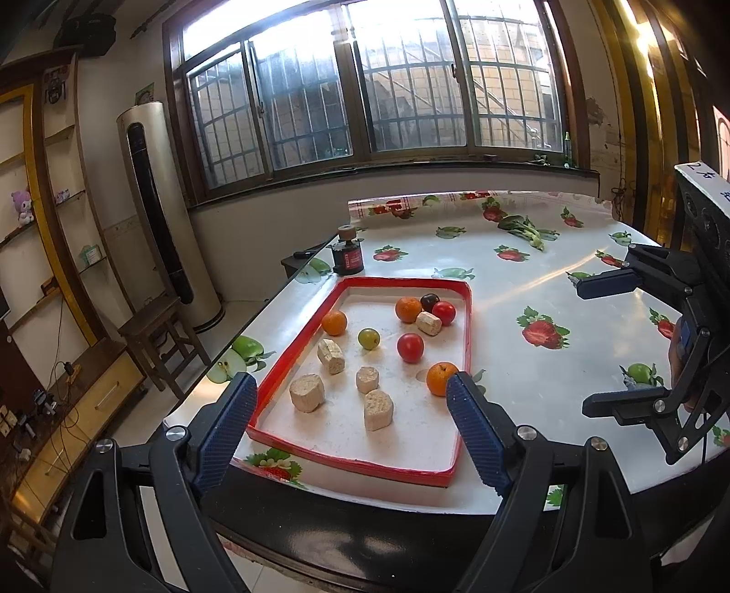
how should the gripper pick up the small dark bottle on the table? grip it gently around the body and keep it upright so it doesn't tip over.
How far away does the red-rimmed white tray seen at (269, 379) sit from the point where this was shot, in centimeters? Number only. 29.3
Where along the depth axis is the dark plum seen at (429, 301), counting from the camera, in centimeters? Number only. 38.6
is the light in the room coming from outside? yes, bright daylight is coming in through the big barred windows.
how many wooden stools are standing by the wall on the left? there's just one wooden stool there.
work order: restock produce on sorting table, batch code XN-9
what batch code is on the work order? batch code XN-9
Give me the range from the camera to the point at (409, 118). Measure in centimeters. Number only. 140.7
